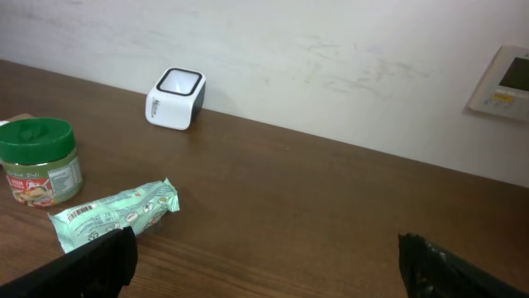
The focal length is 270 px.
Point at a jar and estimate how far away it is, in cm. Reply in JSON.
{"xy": [39, 160], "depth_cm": 27.6}
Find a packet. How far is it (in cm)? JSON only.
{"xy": [135, 208], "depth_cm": 28.6}
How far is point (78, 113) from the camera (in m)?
0.51
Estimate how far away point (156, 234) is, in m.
0.30
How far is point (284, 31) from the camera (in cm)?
54.8
